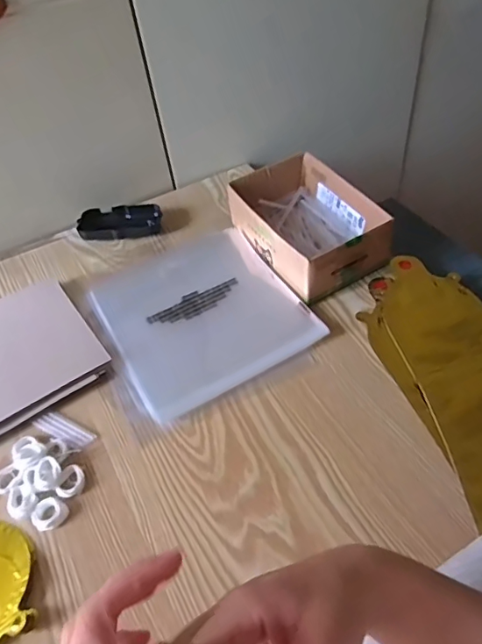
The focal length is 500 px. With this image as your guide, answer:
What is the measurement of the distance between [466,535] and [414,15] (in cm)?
76.7

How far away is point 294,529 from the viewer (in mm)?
421

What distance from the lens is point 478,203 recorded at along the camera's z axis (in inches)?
57.70

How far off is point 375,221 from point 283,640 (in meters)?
0.47

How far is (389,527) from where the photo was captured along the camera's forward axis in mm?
414

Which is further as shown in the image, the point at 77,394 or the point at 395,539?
the point at 77,394

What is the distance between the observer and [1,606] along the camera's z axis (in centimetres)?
40.1

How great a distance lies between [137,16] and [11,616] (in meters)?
0.63

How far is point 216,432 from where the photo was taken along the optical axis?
19.20 inches

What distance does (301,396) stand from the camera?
1.654 ft

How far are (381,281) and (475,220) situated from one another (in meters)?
1.08

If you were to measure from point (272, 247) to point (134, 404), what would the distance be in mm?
234

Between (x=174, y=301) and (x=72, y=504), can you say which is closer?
(x=72, y=504)

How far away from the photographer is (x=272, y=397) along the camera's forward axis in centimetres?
50.8

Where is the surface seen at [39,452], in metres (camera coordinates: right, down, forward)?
(-0.185, 0.120, 0.476)

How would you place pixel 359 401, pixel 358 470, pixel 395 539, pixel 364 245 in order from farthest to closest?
pixel 364 245 → pixel 359 401 → pixel 358 470 → pixel 395 539

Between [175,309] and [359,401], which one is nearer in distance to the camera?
[359,401]

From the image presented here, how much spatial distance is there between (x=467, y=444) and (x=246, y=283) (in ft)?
0.99

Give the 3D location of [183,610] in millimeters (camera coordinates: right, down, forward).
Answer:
(-43, 222, 393)

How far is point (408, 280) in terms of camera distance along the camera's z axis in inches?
23.32

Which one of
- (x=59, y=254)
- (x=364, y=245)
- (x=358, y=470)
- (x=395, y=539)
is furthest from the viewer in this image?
(x=59, y=254)

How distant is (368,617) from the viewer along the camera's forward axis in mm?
246

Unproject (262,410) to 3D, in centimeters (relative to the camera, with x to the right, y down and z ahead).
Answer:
(2.2, 8.8, 50.0)
